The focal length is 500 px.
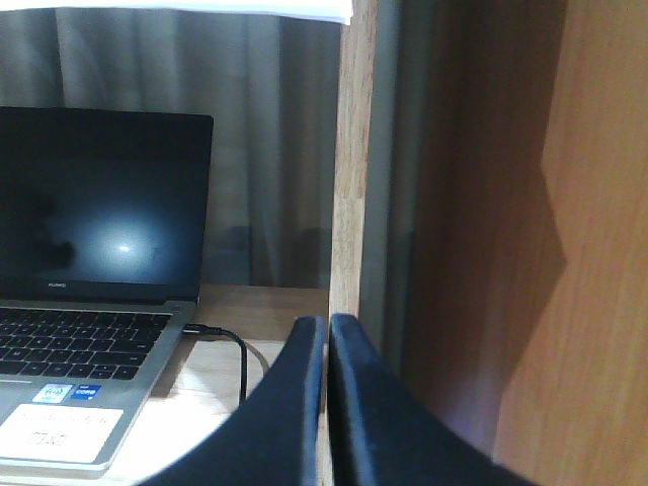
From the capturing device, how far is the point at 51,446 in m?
0.350

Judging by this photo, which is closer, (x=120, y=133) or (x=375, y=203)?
(x=120, y=133)

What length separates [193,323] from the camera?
0.533 meters

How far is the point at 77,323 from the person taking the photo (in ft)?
1.647

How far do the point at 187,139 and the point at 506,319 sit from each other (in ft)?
1.272

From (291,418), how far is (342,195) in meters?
0.222

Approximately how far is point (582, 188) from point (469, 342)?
263mm

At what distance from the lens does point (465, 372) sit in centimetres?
56.3

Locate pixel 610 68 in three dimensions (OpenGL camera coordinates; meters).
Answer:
(0.180, 0.098, -0.317)

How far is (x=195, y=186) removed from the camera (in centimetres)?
56.8

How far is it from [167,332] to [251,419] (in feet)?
1.464

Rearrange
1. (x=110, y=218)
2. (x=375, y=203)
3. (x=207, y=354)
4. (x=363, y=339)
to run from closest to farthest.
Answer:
(x=363, y=339) → (x=207, y=354) → (x=110, y=218) → (x=375, y=203)

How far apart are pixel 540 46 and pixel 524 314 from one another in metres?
0.212

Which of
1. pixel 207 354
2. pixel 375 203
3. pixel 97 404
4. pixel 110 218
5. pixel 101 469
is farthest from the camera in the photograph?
pixel 375 203

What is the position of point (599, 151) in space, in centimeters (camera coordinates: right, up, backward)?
(17.6, 4.7, -32.1)

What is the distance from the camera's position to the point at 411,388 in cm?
61.7

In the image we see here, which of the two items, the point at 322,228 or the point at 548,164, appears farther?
the point at 322,228

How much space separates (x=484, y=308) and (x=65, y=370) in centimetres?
38.7

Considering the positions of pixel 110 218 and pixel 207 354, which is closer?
pixel 207 354

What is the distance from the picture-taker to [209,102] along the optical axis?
25.16 inches

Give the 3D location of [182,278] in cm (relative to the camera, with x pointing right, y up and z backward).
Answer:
(-15.4, -6.0, -55.6)

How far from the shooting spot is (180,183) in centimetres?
56.7

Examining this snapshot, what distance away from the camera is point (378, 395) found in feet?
0.272
